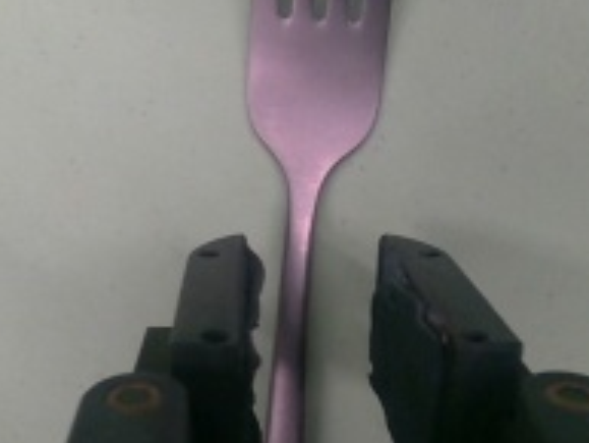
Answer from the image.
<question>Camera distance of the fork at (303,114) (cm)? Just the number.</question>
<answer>12.1</answer>
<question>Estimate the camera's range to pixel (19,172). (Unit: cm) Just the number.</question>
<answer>12.5</answer>
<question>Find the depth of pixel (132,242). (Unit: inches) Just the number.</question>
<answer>4.9</answer>
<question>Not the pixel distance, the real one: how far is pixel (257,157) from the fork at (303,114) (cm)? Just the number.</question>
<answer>1.1</answer>
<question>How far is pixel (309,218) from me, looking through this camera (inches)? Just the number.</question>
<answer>4.8</answer>
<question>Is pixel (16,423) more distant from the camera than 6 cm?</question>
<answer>Yes.</answer>
